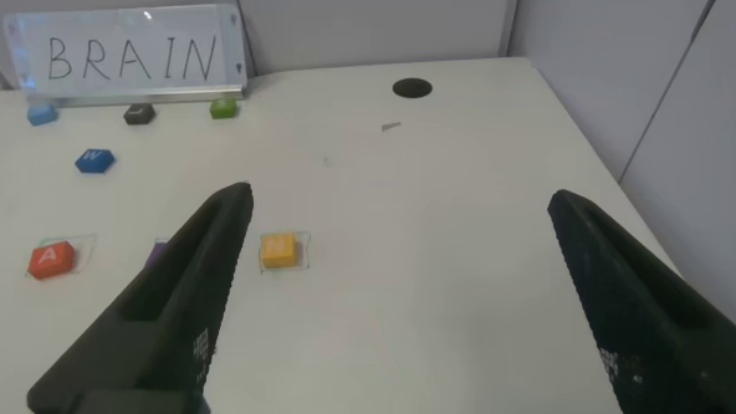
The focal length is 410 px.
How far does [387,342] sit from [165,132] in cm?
42.8

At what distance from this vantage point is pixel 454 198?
438 millimetres

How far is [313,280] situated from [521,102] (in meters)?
0.391

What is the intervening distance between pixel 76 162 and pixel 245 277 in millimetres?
293

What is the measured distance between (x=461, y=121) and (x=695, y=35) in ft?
0.822

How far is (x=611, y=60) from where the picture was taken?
0.460m

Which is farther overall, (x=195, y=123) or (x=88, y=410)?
(x=195, y=123)

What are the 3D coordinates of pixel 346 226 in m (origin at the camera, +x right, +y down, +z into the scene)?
(-0.022, 0.021, 0.415)

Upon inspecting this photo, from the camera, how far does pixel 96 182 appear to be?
1.584 feet

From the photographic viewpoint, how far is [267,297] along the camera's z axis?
358mm

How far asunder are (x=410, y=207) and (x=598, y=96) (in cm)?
27.6

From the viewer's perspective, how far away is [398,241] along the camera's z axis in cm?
39.8

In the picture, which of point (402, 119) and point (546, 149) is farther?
point (402, 119)

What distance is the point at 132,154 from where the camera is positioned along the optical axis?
519 millimetres

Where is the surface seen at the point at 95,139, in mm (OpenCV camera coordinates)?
(-372, -91, 549)

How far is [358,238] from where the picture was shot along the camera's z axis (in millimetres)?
403

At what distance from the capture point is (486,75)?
625 mm

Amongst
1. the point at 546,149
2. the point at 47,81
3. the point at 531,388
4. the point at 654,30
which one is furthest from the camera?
the point at 47,81

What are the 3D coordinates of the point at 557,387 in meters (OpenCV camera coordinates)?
(0.139, 0.132, 0.290)

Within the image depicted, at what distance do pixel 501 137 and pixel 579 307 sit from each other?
0.809 ft

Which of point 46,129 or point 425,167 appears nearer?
point 425,167

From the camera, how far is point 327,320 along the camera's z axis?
33.9 centimetres

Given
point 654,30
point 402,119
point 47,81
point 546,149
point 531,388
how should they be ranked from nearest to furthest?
point 531,388, point 654,30, point 546,149, point 402,119, point 47,81
